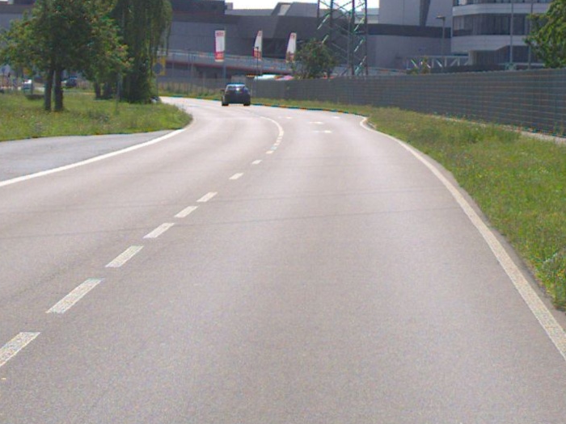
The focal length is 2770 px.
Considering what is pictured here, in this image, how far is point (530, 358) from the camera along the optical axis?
15.8 metres

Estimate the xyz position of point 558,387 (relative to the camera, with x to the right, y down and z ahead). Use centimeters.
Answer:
(141, 89, 1426)

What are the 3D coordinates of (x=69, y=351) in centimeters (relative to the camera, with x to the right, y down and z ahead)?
(-121, 79, 1569)

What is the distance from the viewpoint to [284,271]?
881 inches

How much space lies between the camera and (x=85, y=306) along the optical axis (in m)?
18.8

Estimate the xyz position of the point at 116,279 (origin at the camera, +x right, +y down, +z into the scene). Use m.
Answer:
(-1.28, 0.51, 21.33)

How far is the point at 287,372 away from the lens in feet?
48.4

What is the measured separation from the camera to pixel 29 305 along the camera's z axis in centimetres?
1886

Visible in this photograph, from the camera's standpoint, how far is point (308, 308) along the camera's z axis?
18.8m

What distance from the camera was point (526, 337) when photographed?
672 inches

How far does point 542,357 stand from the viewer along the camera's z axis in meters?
15.7

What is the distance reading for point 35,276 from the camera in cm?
2150
